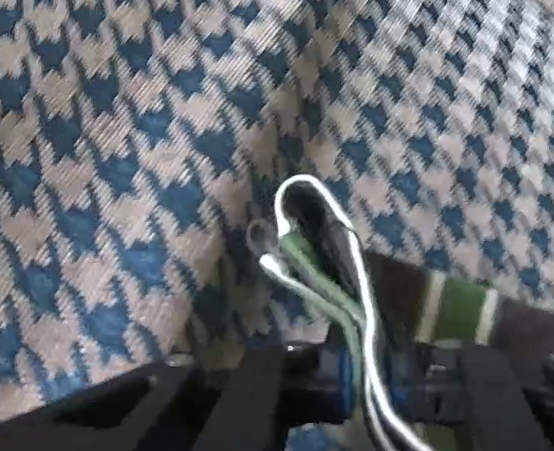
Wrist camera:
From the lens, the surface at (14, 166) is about 14.5 cm away.
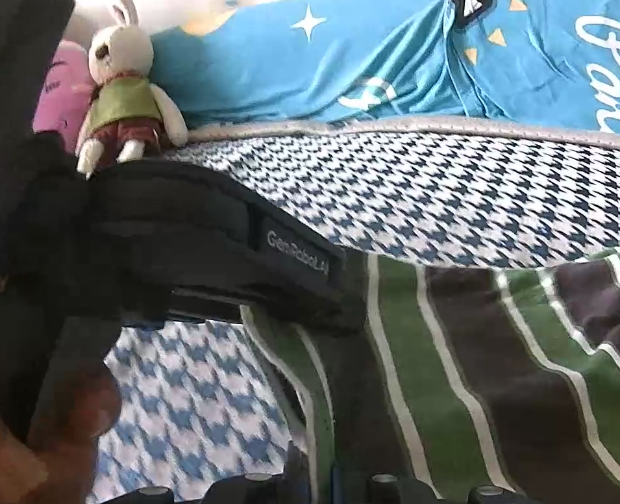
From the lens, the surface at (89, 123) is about 61.3 cm away.
